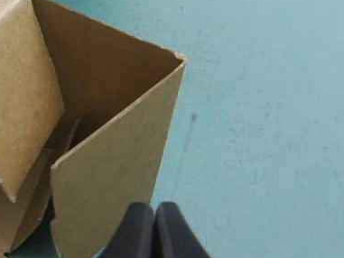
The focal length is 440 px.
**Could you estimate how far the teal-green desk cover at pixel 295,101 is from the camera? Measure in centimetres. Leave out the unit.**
47.3

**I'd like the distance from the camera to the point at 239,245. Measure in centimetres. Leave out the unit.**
39.3

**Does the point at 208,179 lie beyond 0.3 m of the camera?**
Yes

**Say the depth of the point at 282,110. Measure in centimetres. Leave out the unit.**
46.6

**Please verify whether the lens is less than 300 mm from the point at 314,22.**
No

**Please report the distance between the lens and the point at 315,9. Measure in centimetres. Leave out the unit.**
54.1

